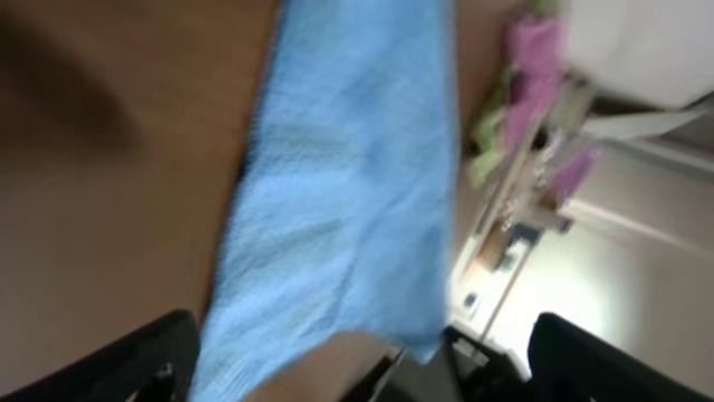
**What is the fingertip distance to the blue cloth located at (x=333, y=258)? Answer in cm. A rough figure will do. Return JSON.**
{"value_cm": 18}

